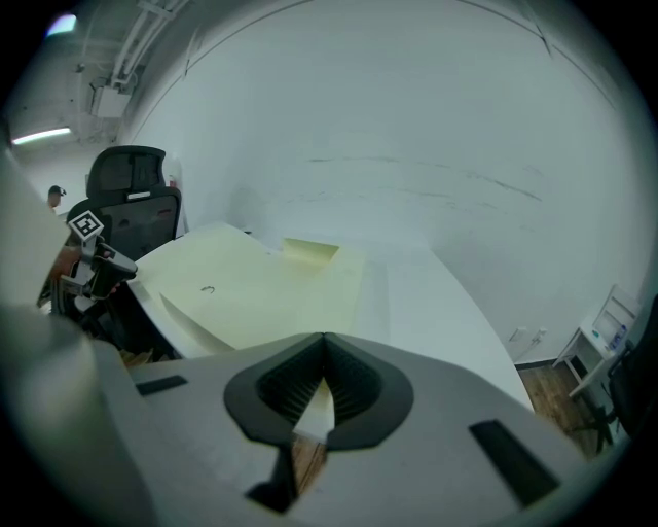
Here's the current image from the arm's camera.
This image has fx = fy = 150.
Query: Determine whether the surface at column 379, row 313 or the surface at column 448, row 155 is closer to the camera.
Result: The surface at column 379, row 313.
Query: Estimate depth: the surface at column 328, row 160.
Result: 21.5 inches.
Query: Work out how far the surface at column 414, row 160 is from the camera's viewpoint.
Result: 17.9 inches.
